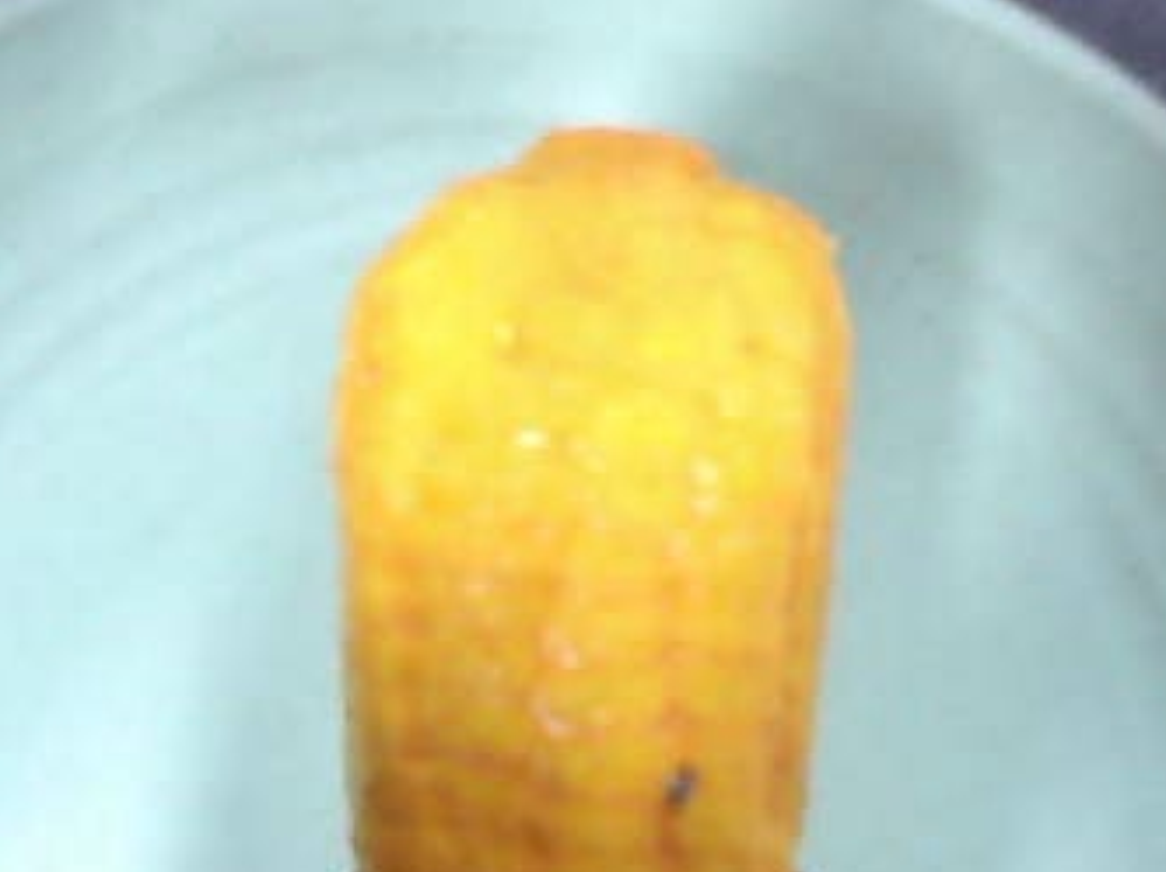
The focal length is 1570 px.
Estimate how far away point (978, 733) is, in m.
0.171
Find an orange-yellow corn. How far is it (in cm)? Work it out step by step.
Location: (593, 383)
Endpoints: (355, 791), (800, 791)
Apparent span = 800 - 355 = 445 px
Physical span ≈ 2.9 cm
Depth = focal length * physical span / apparent span = 1570 * 2.9 / 445 = 10.2 cm
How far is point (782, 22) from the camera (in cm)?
15.8
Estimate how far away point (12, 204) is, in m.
0.163
